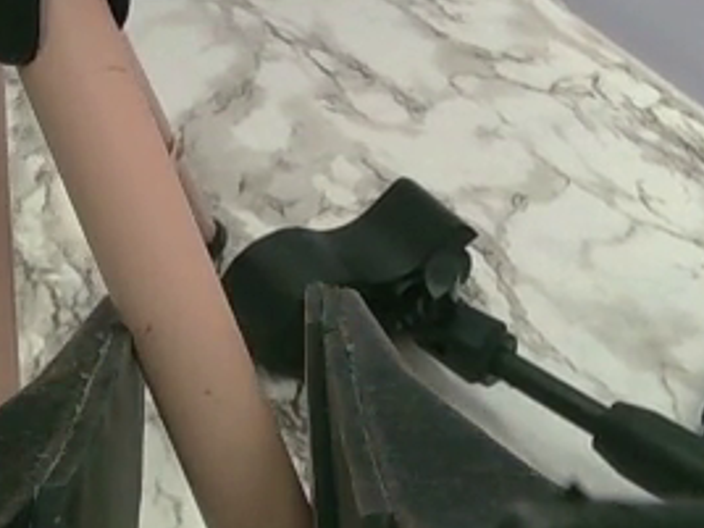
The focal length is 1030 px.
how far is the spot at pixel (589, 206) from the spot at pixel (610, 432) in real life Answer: I'd say 0.198 m.
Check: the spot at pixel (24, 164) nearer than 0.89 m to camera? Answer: Yes
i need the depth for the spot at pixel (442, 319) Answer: Looks like 0.390 m.
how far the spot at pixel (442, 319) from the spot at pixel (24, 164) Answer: approx 0.219 m
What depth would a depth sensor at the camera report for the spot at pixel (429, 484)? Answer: Somewhere near 0.081 m.
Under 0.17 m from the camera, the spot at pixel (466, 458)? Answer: Yes
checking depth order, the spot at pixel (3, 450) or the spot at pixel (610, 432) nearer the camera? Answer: Closer: the spot at pixel (3, 450)
